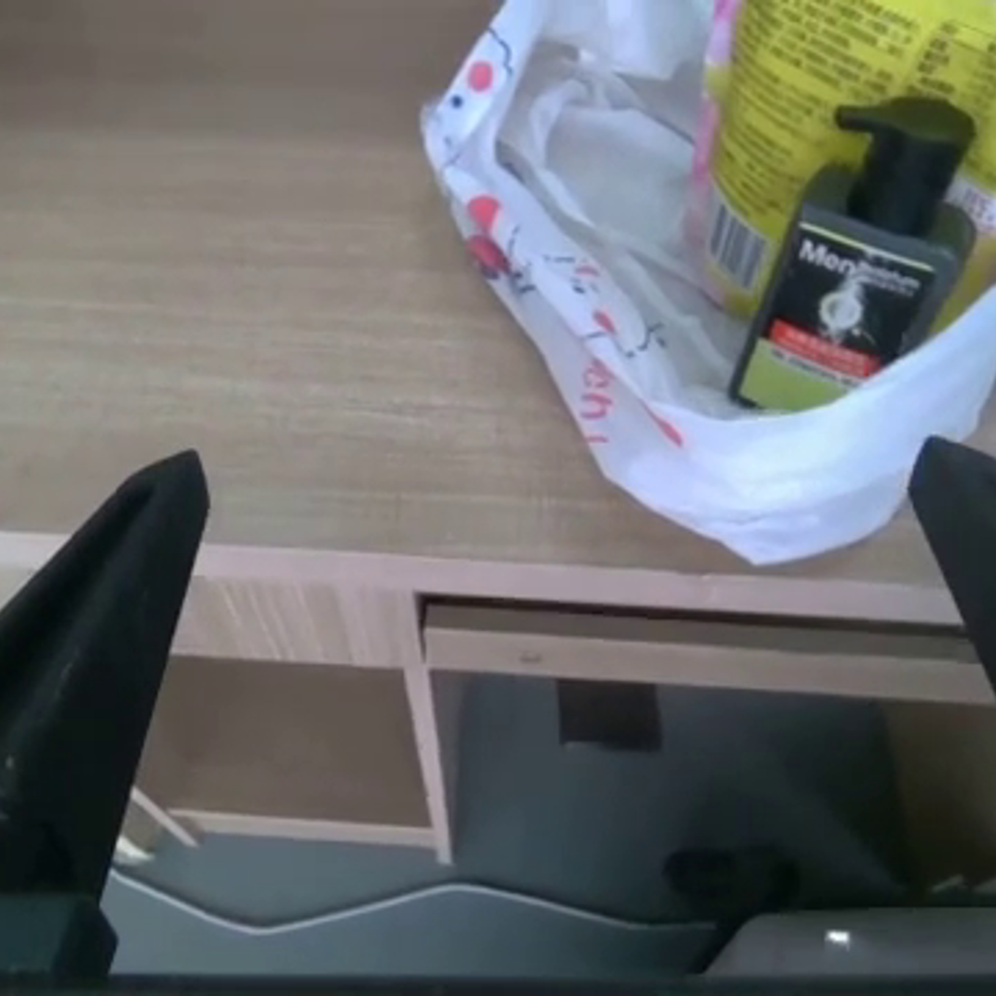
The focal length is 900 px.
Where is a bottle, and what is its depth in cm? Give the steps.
Position in the image: (878, 244)
Edges: (787, 229), (948, 296)
Apparent span = sqrt((948 - 787)^2 + (296 - 229)^2) = 174 px
True span ≈ 6.2 cm
Distance = focal length * true span / apparent span = 900 * 6.2 / 174 = 32.1 cm
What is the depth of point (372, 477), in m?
0.38
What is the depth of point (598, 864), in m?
0.99
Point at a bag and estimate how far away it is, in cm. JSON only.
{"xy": [560, 125], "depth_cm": 50.2}
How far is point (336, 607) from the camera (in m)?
0.44
